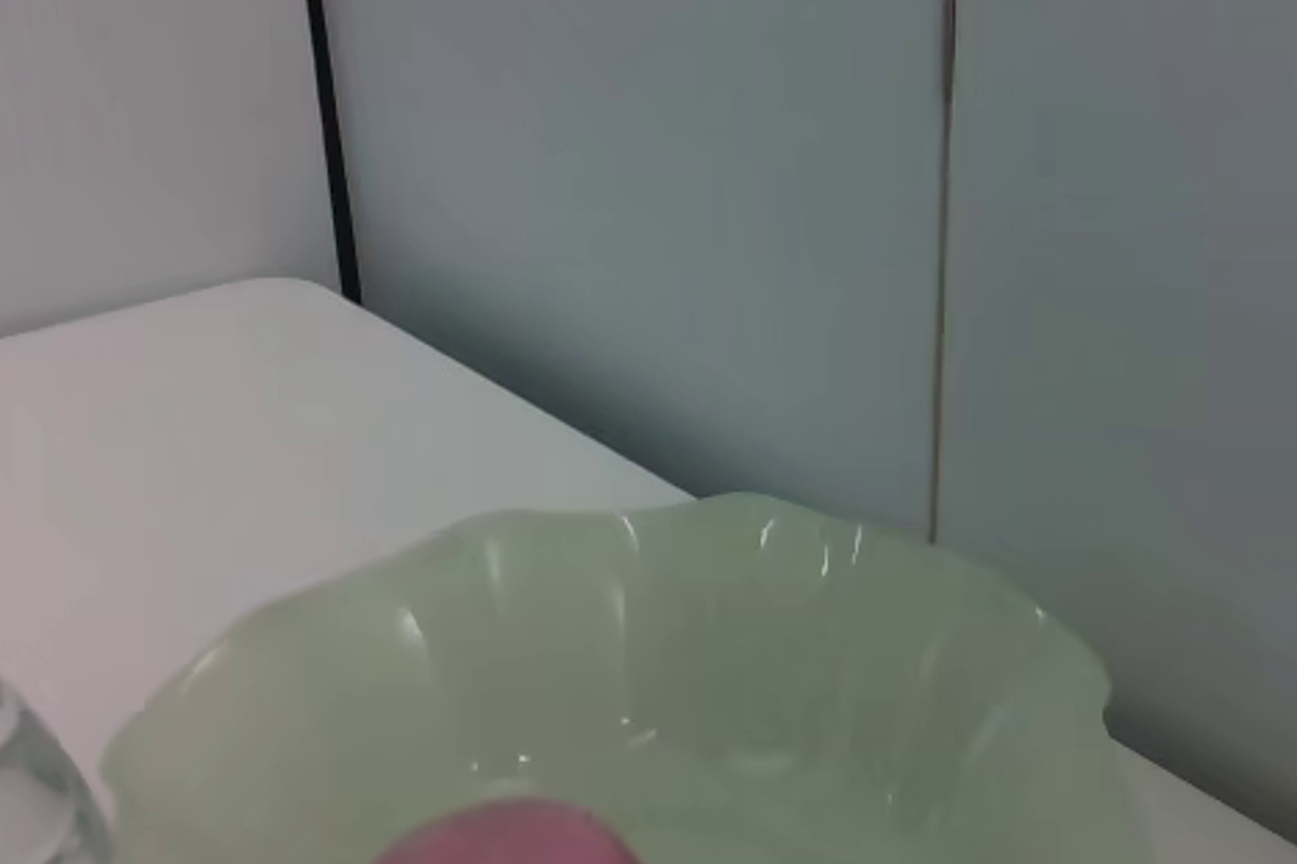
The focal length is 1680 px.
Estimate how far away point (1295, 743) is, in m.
0.41
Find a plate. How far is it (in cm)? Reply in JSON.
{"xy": [884, 648], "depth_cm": 41.9}
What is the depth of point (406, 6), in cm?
66.5
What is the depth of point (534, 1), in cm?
59.3
